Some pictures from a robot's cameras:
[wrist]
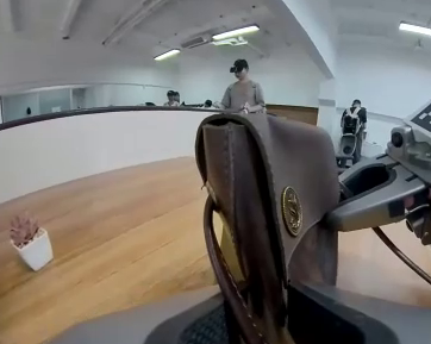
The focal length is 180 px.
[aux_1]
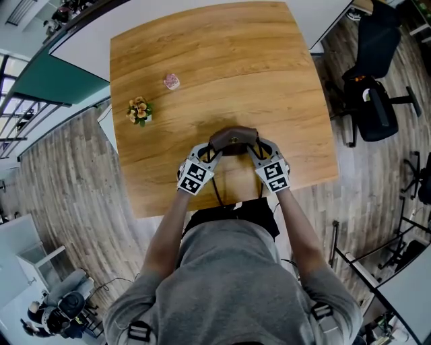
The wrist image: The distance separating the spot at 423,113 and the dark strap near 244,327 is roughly 0.25 meters.
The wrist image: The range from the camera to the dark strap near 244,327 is 0.07 meters.
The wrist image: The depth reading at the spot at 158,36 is 4.60 meters.
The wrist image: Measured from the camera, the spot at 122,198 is 0.47 meters away.
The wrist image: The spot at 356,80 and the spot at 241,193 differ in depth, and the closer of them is the spot at 241,193.
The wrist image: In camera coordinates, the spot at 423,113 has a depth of 0.11 meters.
